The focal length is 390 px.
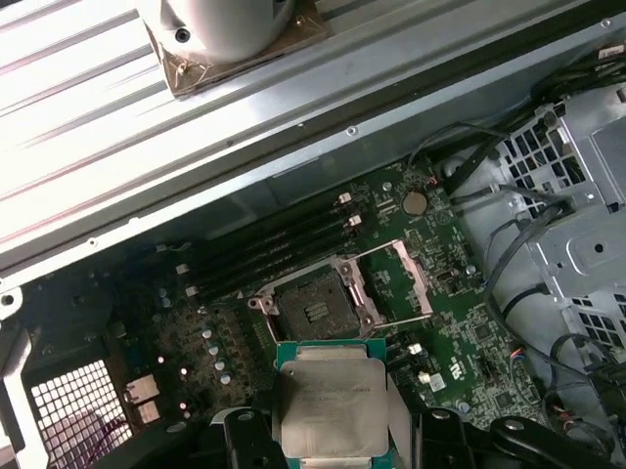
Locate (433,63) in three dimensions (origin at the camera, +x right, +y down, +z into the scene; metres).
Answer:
(0.115, -0.164, 0.359)

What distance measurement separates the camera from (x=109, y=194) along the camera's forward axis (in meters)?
0.37

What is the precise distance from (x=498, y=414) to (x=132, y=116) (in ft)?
1.40

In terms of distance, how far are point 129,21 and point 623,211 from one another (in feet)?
1.49

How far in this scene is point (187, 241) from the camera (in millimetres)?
313

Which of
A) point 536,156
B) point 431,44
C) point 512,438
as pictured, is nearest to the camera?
point 512,438

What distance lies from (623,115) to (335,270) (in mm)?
226

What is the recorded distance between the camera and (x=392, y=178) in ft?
1.11

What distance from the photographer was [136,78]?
0.38 m

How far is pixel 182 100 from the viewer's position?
37.3cm

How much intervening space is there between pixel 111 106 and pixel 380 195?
0.902 feet

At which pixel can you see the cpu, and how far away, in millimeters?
(331, 406), 154 millimeters

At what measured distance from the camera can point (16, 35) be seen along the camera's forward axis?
38.7cm

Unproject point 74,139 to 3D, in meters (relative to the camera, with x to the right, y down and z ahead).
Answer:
(-0.229, -0.097, 0.373)

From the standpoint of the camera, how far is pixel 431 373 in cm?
32.4

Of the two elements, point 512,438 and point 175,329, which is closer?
point 512,438

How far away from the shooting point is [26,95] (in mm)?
380

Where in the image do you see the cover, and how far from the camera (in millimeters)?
[400,277], 331 millimeters

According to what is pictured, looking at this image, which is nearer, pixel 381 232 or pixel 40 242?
pixel 40 242
